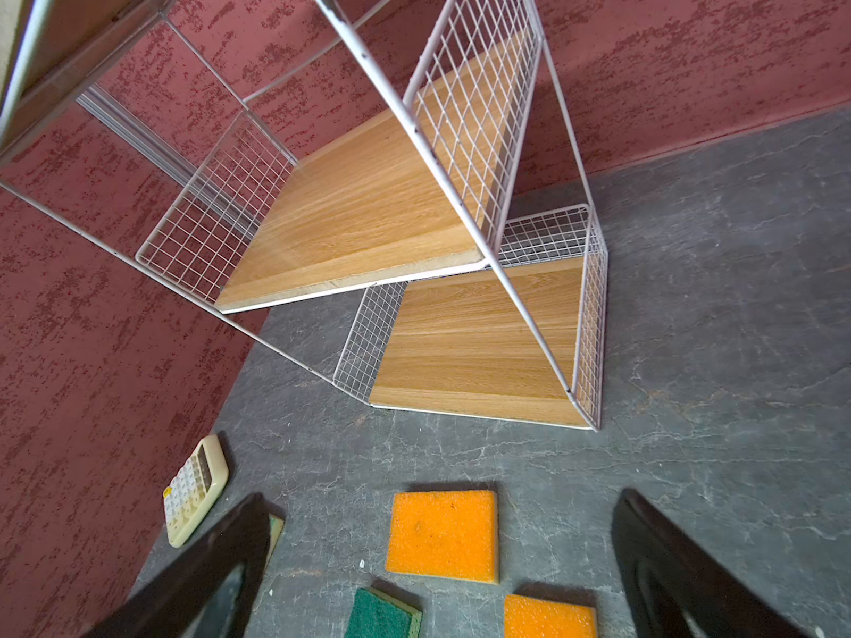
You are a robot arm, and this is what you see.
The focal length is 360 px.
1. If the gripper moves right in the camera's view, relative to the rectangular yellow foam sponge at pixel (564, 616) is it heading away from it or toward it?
toward it
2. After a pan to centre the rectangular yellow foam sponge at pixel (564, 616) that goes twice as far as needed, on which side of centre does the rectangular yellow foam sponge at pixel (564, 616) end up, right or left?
left
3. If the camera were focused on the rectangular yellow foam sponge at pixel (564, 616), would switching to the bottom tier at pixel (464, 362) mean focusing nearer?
no
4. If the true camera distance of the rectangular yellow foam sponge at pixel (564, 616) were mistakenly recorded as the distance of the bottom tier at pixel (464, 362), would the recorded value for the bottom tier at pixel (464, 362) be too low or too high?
too low
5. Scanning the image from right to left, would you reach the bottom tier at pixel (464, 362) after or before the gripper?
before
